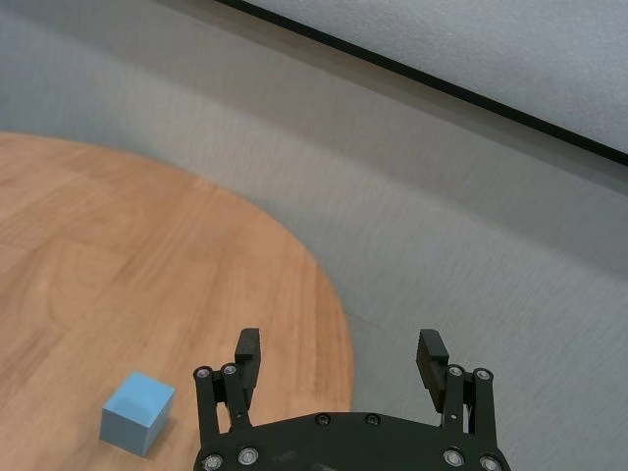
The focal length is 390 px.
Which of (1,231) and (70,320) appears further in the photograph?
(1,231)

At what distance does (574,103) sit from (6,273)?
57.6cm

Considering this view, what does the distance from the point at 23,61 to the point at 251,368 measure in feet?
2.307

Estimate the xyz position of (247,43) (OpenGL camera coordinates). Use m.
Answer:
(-0.086, 0.253, -0.501)

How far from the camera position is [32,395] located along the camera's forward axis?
0.795 ft

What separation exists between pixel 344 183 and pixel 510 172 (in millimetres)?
211

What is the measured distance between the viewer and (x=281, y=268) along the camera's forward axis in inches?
18.03

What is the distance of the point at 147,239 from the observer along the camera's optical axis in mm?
419

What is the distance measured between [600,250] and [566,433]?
1.032ft

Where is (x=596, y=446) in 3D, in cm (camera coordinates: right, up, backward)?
(43.9, -32.6, -59.7)

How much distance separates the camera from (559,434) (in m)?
0.606

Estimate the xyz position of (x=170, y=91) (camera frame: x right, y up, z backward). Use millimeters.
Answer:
(-208, 211, -556)

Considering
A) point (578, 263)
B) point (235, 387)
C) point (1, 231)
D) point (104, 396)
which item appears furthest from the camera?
point (578, 263)

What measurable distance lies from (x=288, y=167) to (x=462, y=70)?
9.92 inches

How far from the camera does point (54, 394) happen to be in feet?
0.811

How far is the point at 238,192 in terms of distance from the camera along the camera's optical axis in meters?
0.591

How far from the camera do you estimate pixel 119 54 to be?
21.80 inches

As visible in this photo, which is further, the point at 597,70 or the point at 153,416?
the point at 597,70

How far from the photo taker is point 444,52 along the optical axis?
0.431m

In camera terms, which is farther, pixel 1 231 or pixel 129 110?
pixel 129 110

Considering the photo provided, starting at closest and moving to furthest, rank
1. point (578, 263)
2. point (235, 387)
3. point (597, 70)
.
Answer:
point (235, 387), point (597, 70), point (578, 263)

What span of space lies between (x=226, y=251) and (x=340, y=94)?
0.247 metres

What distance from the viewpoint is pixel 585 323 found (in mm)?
527
